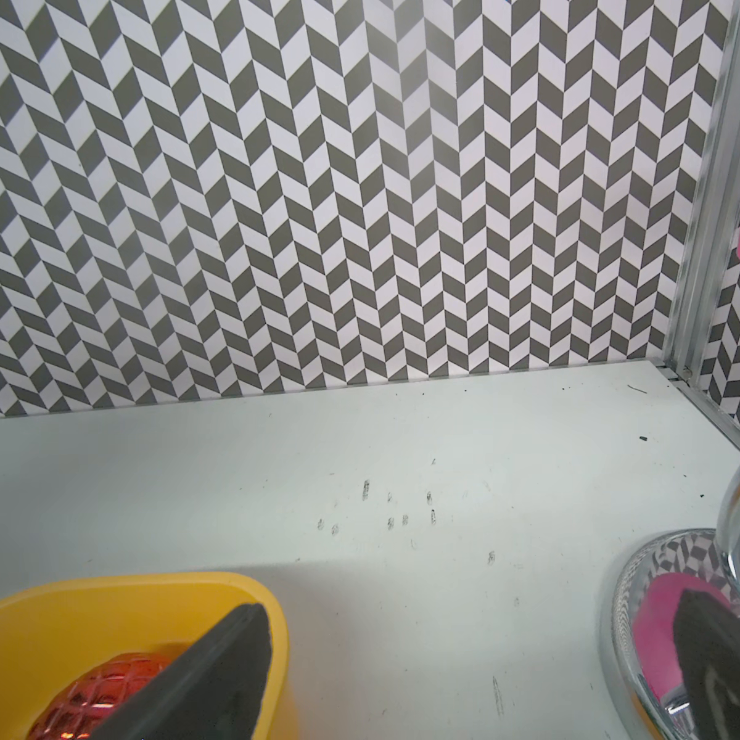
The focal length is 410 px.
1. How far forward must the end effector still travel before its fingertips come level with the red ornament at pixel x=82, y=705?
4.4 centimeters
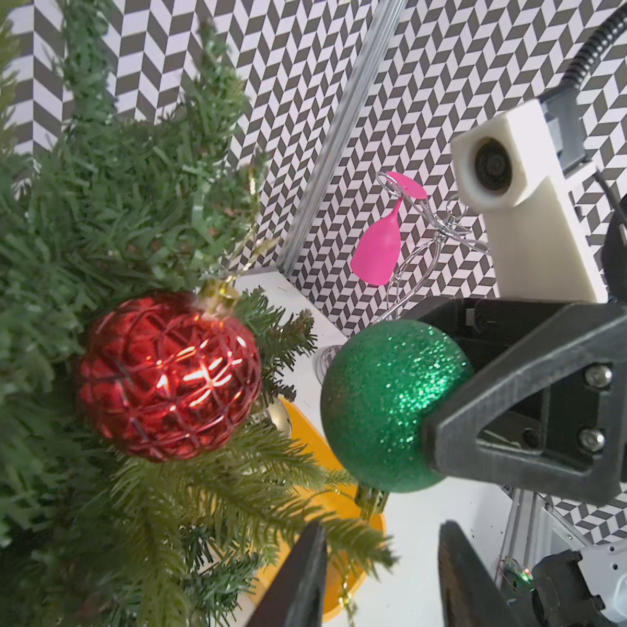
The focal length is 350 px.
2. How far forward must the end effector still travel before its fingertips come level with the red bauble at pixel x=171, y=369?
2.3 centimeters
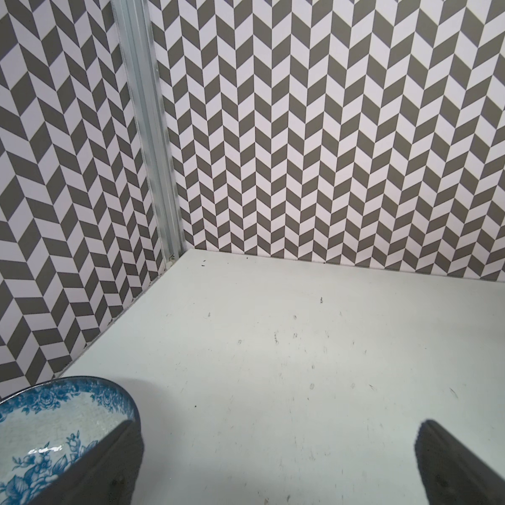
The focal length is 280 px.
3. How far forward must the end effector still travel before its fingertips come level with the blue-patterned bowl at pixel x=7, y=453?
7.5 centimeters
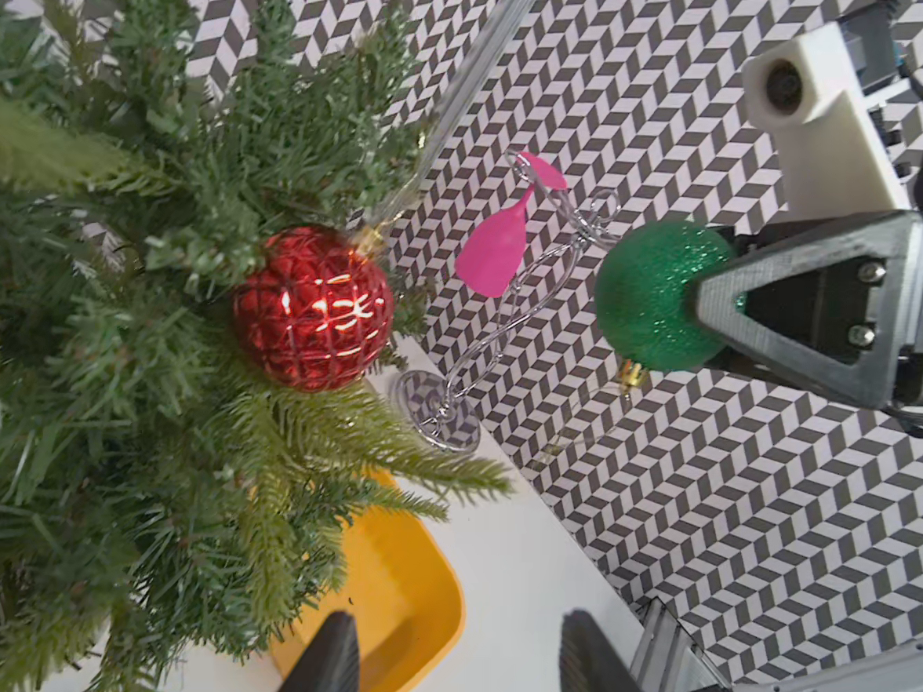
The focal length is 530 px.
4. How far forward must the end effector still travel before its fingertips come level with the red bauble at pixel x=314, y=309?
8.8 centimeters
